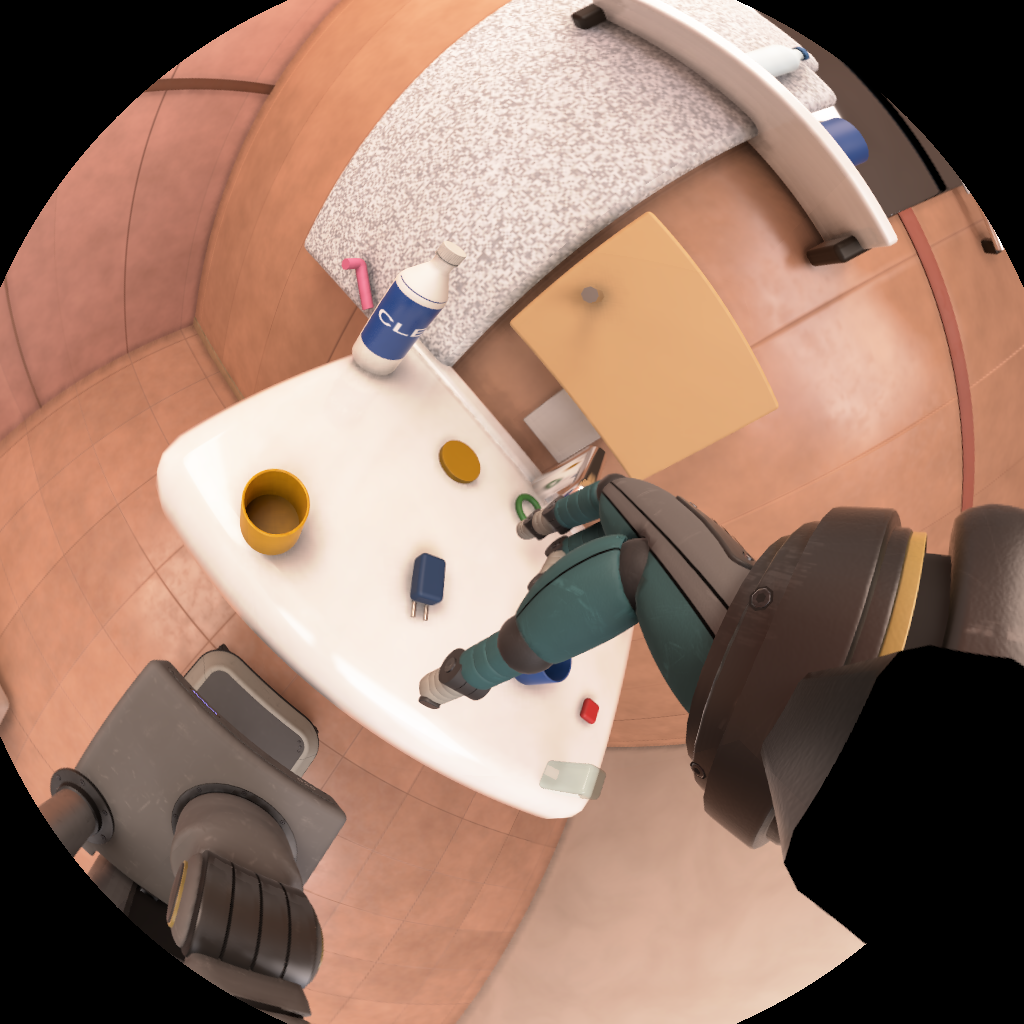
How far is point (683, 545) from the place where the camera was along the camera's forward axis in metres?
0.066

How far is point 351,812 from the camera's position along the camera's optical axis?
2.474 feet

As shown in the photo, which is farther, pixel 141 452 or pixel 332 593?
pixel 141 452

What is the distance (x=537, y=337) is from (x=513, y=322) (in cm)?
4.0

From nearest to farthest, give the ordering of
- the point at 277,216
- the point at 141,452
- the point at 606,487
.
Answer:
the point at 606,487 → the point at 277,216 → the point at 141,452

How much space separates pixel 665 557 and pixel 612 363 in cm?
39.8

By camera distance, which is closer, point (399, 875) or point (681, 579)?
point (681, 579)

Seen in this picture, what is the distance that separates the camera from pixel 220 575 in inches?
9.59

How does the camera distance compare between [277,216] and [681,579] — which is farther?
[277,216]

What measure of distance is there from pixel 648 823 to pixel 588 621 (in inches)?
73.15

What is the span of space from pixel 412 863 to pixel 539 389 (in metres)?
1.676

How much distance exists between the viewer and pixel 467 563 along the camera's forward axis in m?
0.444

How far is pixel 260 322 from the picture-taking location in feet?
2.547

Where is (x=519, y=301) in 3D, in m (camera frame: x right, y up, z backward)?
(0.014, 0.386, -0.535)

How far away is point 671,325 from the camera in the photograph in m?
0.336

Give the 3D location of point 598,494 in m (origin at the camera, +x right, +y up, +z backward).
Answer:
(0.032, 0.006, -0.122)

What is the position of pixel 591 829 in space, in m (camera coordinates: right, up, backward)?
(0.414, -1.654, -1.165)

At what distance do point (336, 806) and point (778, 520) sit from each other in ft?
2.963

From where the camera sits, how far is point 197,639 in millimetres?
685

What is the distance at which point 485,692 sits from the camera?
10.2 centimetres

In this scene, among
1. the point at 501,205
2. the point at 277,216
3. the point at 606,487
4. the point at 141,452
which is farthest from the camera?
the point at 141,452

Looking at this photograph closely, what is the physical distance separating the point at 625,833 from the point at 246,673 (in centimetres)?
175.3

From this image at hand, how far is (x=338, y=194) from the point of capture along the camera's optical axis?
40.4cm
